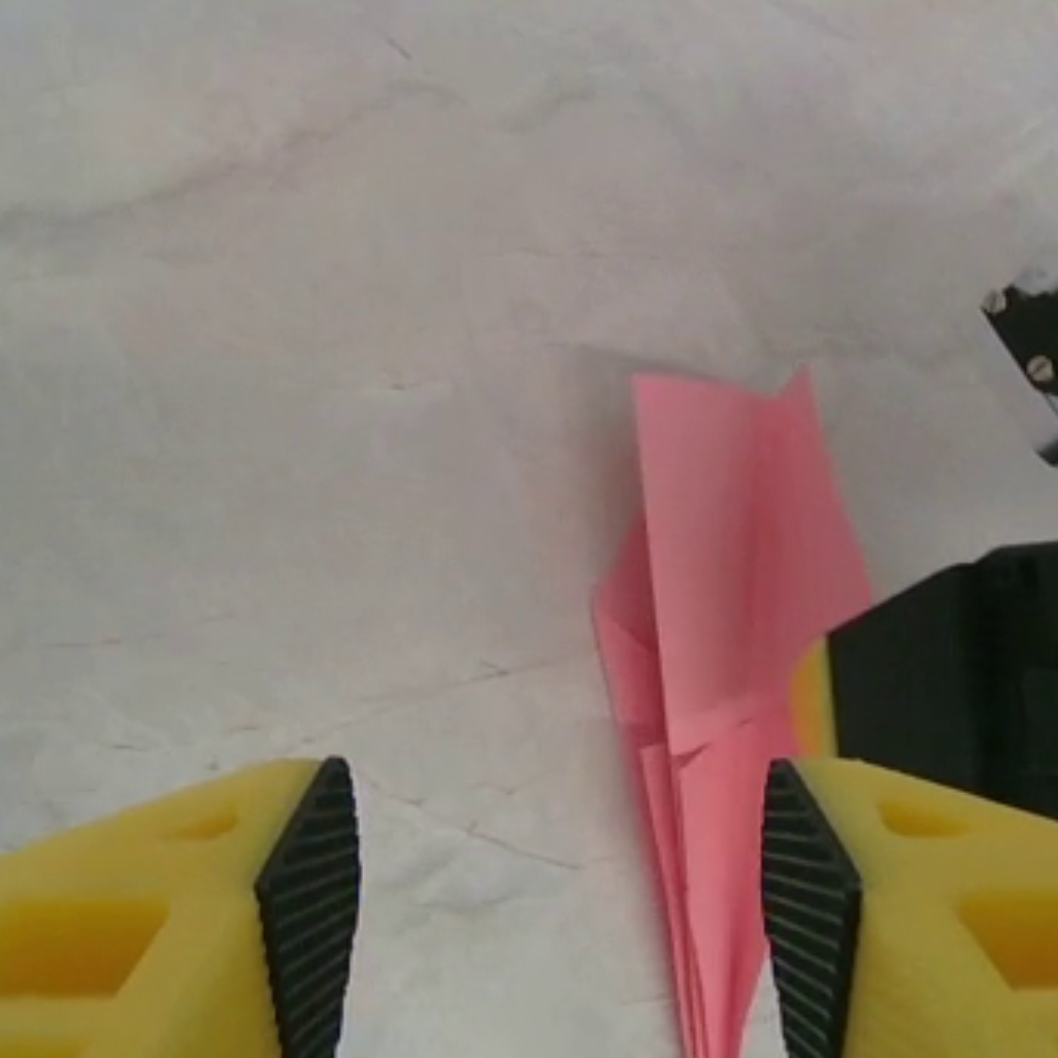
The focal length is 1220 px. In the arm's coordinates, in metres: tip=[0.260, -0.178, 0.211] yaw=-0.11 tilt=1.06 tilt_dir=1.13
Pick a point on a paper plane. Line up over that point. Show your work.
Paper plane: pixel (737, 576)
Where the gripper would land: (60, 961)
Gap right in the image ~ 0.166 m
Gap up in the image ~ 0.104 m
Image right, in the arm's axes = (cos(yaw), sin(yaw)) = (cos(-0.11), sin(-0.11)) = (0.994, -0.110)
Image up, in the arm's axes = (-sin(yaw), cos(yaw)) = (0.110, 0.994)
Move = gap right * image right + gap up * image up = 0.166 * (0.994, -0.110) + 0.104 * (0.110, 0.994) = (0.176, 0.085) m
Goal = tip + move = (0.260, -0.178) + (0.176, 0.085) = (0.436, -0.093) m
Distance to move = sqrt(0.176**2 + 0.085**2) = 0.195 m
Already lined up (within 0.02 m)? 0.195 >= 0.02, so no
